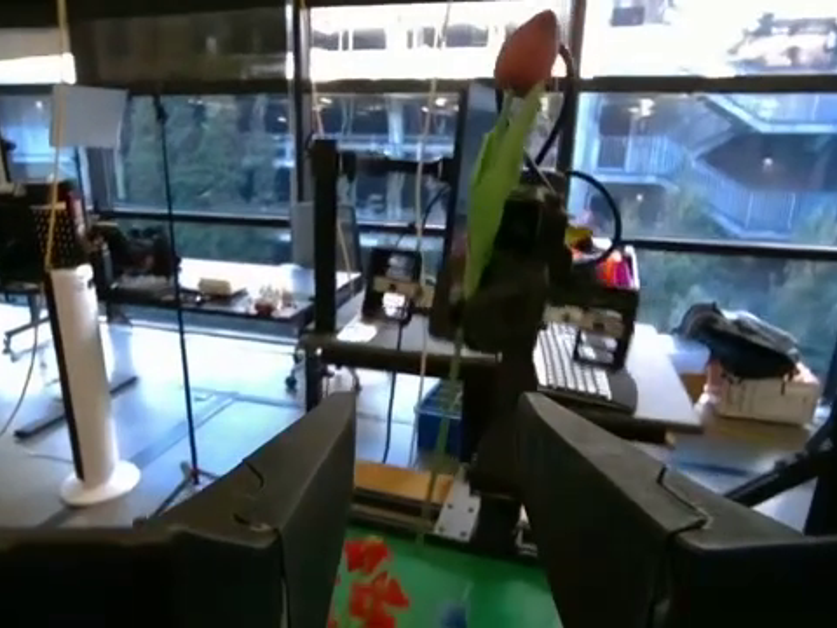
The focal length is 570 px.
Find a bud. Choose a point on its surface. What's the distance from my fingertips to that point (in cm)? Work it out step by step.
Where the fingertips would meet: at (441, 418), depth ~ 11.0 cm
Bud: at (527, 51), depth ~ 28.7 cm
Forward = object depth - fingertip depth = 28.7 - 11.0 = 17.7 cm
Right of the fingertips ~ 6.1 cm
Down from the fingertips ~ -15.6 cm
Total distance = sqrt(forward**2 + right**2 + down**2) = sqrt(17.7**2 + 6.1**2 + (-15.6)**2) = 24.4 cm
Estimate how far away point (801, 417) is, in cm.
303.3
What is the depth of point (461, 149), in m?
1.00
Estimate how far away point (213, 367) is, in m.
3.84
